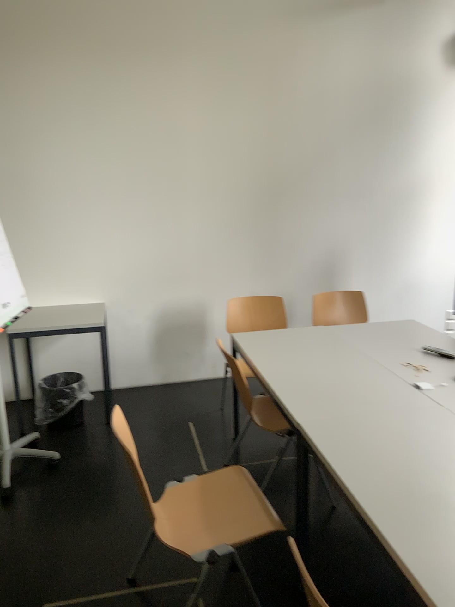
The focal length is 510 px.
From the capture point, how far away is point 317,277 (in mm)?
4266

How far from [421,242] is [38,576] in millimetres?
3769

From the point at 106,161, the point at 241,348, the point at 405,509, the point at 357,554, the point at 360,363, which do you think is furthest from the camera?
the point at 106,161

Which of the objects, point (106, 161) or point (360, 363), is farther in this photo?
point (106, 161)

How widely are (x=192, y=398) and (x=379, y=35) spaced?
320 centimetres

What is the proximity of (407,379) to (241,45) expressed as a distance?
278cm

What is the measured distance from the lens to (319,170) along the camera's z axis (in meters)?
4.09

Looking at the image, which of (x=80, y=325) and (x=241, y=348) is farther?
(x=80, y=325)

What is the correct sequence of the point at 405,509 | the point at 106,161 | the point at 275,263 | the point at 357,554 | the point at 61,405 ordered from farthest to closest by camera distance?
1. the point at 275,263
2. the point at 106,161
3. the point at 61,405
4. the point at 357,554
5. the point at 405,509

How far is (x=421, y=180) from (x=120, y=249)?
8.49ft

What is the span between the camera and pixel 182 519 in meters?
1.82

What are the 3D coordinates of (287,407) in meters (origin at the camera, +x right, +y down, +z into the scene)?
(0.24, 0.44, 2.01)

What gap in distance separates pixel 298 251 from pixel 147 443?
1.98 meters

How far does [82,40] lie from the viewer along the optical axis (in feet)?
11.5

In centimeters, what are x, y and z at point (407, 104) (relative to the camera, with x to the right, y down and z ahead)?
(148, -157, 413)

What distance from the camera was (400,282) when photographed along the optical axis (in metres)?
4.45

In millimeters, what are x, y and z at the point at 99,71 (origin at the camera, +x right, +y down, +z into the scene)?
(-896, -1591, 3564)

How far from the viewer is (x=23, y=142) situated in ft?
11.7

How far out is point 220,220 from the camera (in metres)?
4.00

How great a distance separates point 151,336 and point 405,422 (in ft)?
8.36

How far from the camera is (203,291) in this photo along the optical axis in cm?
409

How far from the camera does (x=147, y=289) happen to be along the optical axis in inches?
157

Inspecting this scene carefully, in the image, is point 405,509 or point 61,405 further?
point 61,405
